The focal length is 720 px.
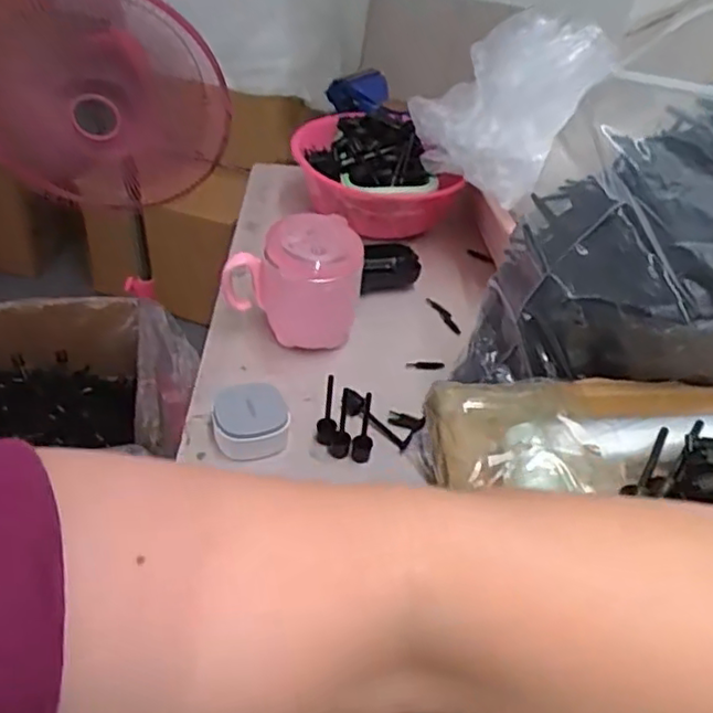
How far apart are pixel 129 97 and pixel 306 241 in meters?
0.574

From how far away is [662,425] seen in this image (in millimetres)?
347

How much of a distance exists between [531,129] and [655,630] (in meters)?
0.512

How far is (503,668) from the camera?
171mm

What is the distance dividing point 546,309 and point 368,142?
15.73 inches

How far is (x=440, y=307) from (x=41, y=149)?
0.663 m

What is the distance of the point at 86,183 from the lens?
103.8 cm

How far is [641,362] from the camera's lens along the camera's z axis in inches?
15.73

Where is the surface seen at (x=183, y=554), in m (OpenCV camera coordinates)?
(-0.040, 0.045, 0.164)

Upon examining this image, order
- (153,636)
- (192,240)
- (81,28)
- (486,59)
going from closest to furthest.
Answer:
(153,636)
(486,59)
(81,28)
(192,240)

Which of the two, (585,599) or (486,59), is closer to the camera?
(585,599)

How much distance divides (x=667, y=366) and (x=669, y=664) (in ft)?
0.849

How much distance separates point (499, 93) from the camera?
0.634 metres

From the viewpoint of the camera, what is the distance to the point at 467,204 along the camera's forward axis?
71.2 cm

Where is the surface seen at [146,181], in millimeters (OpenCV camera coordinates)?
(-332, -277, 1135)

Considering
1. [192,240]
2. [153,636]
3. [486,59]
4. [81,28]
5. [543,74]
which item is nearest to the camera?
[153,636]

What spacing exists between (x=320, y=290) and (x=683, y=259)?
0.271 metres

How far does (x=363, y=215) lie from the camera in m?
0.699

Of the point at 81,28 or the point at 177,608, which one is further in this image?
the point at 81,28

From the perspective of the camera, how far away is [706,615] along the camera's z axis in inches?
6.65

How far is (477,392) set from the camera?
1.261 feet

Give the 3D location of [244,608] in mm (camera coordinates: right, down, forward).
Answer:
(-25, 57, 161)
